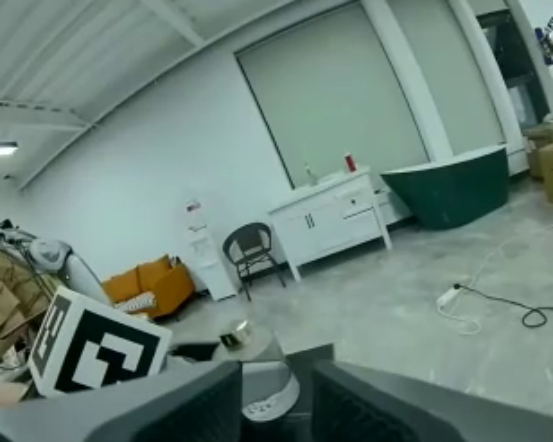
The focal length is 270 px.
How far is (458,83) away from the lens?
106.25 inches

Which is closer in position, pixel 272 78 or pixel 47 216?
pixel 272 78

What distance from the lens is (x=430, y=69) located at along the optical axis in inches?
107.03

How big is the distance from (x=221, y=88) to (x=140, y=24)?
1.147m

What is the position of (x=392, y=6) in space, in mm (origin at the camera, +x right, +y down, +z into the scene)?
(1375, -2566, 2624)

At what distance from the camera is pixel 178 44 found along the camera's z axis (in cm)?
273.2

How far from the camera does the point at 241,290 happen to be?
311.2cm

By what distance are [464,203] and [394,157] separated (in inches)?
40.12

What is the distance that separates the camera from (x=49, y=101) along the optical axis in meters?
2.481

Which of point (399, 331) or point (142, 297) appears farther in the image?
point (142, 297)

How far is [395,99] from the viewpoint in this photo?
9.384 feet

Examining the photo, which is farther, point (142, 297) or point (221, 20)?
point (142, 297)

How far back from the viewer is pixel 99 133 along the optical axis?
3317mm

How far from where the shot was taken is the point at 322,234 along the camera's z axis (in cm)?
256.5

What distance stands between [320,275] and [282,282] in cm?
41.9

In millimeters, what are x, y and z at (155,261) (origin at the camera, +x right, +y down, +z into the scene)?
(-1646, 542, 3468)

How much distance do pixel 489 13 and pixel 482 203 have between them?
260.8 centimetres

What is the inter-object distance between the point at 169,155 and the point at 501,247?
139.22 inches

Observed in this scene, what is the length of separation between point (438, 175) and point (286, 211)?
1.426 metres

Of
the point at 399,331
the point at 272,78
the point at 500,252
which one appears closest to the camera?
the point at 399,331

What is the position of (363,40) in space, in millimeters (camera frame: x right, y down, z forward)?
(1012, -2110, 2772)

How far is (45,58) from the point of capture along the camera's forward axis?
1876mm

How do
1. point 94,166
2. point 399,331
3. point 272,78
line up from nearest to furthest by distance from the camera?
1. point 399,331
2. point 272,78
3. point 94,166
